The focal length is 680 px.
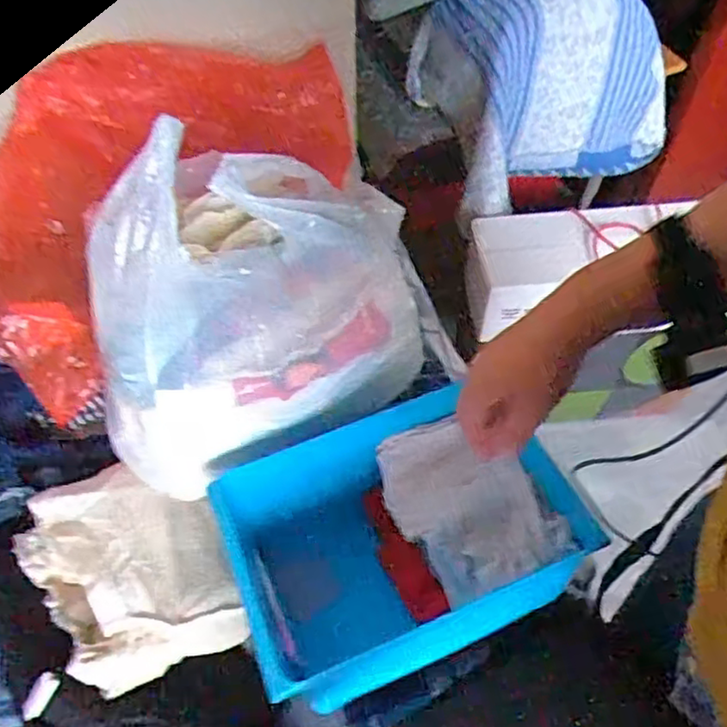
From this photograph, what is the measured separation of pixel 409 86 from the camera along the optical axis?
1149mm

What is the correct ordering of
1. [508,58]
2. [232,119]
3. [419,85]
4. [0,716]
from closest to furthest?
1. [0,716]
2. [232,119]
3. [508,58]
4. [419,85]

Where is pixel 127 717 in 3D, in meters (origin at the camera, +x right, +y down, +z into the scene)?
(-0.188, 0.282, 0.540)

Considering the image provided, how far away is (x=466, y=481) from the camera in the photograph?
2.003ft

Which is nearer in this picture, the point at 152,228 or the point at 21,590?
the point at 152,228

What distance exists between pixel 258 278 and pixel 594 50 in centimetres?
84.7

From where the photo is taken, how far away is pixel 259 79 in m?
0.76

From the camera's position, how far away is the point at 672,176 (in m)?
1.44

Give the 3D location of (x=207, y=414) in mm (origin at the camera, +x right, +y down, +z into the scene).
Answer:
(-132, 43, 575)

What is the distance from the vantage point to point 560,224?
108.9cm

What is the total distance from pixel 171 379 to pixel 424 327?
0.37 m

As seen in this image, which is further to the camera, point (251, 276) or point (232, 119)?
point (232, 119)

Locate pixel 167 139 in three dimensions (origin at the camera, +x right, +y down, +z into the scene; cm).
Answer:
(-14.8, -16.9, 51.5)

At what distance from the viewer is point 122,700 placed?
54.3 centimetres

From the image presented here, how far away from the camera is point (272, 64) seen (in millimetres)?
745

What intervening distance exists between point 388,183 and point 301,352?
0.56 metres

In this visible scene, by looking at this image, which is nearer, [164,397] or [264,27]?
[164,397]

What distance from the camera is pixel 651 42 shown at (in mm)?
1147

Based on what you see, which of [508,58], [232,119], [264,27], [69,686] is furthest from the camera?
[508,58]

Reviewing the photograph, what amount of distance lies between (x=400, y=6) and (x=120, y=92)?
493mm

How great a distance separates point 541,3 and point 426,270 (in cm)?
43.8

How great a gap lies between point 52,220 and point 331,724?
58.7 centimetres

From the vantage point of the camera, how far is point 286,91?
798mm
